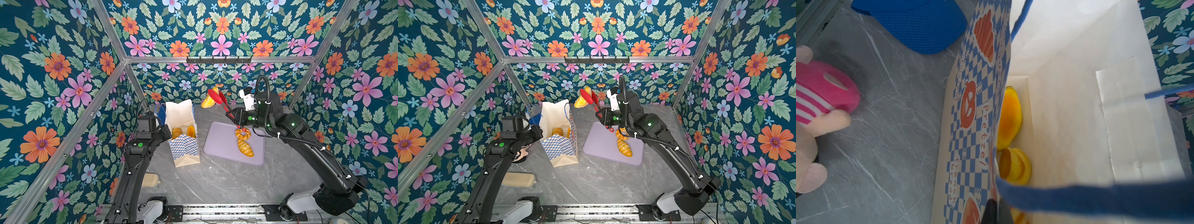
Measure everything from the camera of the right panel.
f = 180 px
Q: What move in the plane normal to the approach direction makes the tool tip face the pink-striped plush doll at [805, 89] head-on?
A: 241mm to the left; 6mm up
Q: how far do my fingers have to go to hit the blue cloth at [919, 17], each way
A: 156mm to the left; 76mm up; 331mm forward
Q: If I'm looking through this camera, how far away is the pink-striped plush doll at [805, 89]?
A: 223mm
